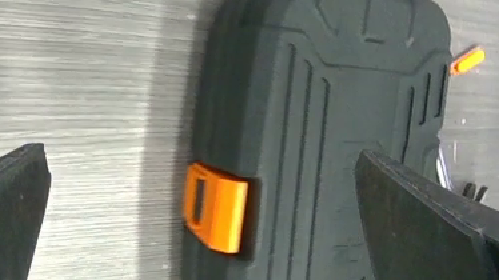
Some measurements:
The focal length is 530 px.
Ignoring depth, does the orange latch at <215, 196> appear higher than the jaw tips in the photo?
no
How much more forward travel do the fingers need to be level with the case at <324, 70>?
9.7 centimeters
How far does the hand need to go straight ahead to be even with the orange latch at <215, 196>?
4.7 centimeters
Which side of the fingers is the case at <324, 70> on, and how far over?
6.0 centimeters right
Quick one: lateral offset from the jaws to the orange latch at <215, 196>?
0.5 centimeters right
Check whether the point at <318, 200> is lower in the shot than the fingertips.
yes
